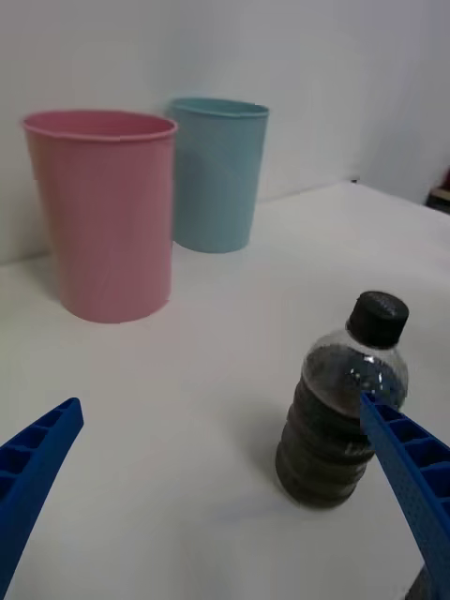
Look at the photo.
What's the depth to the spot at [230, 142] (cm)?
About 53.8 cm.
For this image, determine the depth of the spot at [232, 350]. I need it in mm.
About 441 mm.
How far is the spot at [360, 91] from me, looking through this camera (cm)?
About 88.6 cm.
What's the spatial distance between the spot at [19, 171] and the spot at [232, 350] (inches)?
About 15.2 in.
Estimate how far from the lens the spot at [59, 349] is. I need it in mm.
About 422 mm.
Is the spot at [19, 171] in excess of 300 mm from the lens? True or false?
True.
